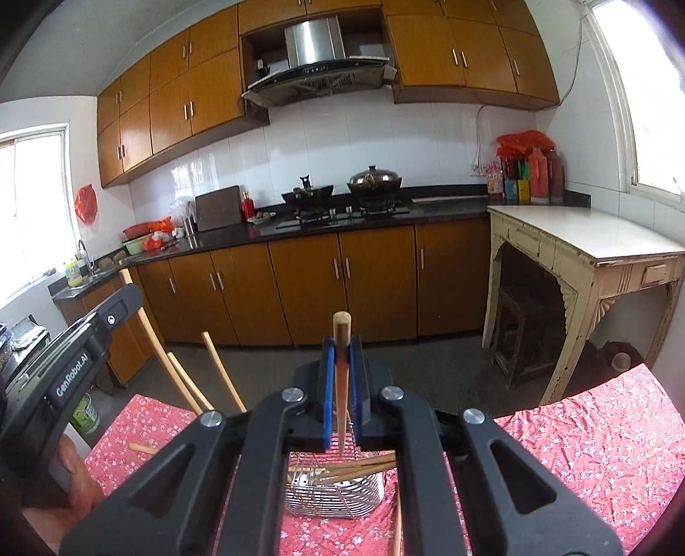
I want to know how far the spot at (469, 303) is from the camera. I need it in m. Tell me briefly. It's about 1.31 m away.
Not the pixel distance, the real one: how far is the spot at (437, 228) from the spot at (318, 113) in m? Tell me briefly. Around 1.09 m.
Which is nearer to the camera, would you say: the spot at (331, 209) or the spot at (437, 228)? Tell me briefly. That's the spot at (437, 228).
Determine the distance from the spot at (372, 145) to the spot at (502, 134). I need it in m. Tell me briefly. Around 0.94 m.
